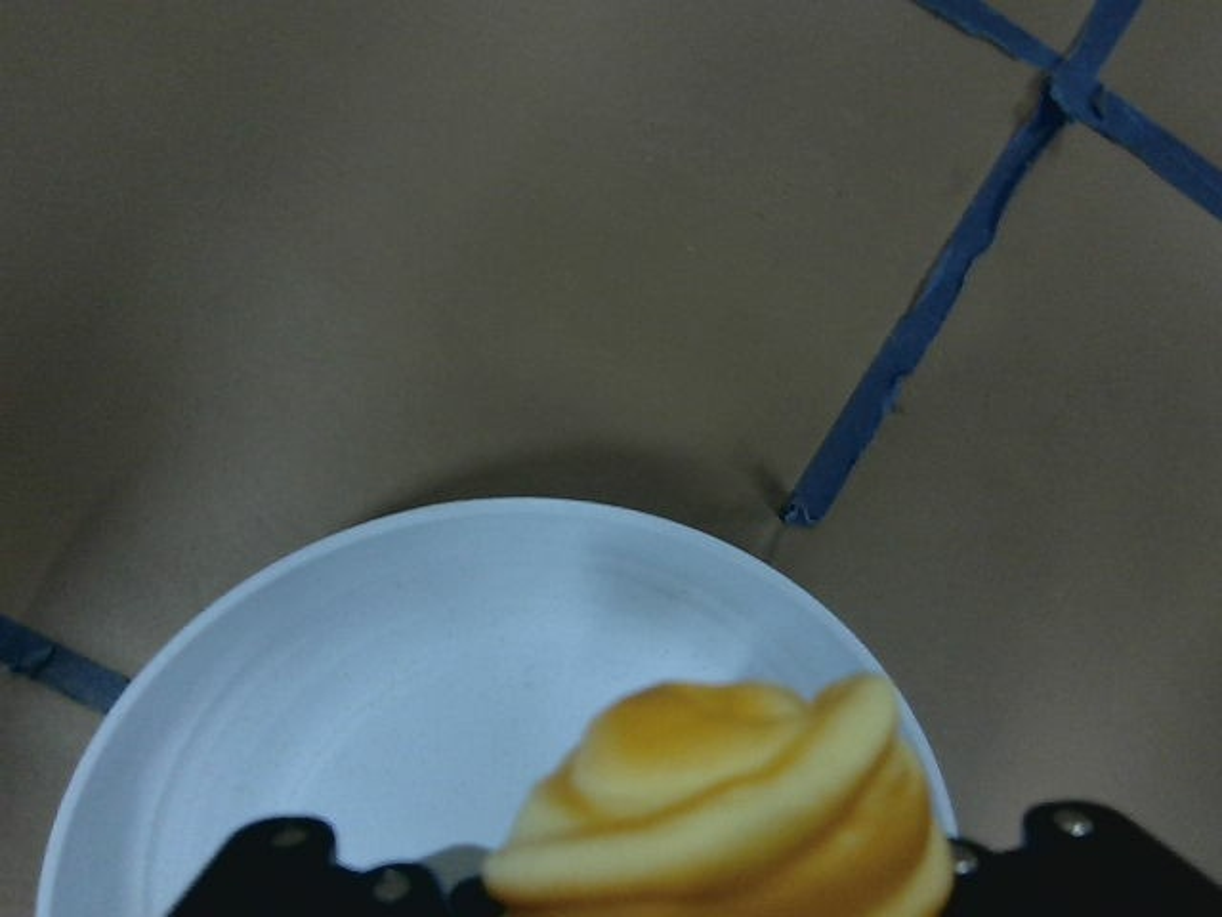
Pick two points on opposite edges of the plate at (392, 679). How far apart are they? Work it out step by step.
Actual span ≈ 15.2 cm
Opposite edges: (85, 756), (815, 600)
Apparent span = √((815 − 85)² + (756 − 600)²) = 746 px
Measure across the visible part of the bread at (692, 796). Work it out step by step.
Actual span ≈ 5.7 cm
Opposite edges: (531, 796), (927, 796)
Apparent span = 927 − 531 = 396 px
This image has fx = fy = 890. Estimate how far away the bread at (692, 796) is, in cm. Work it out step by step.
Depth = focal length × actual span ÷ apparent span = 890 × 5.7 ÷ 396 = 12.8 cm
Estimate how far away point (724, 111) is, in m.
0.21
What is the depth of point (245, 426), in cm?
20.3
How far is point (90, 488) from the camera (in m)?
0.20
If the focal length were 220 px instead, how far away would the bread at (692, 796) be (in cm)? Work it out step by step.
Depth = focal length × actual span ÷ apparent span = 220 × 5.7 ÷ 396 = 3.2 cm
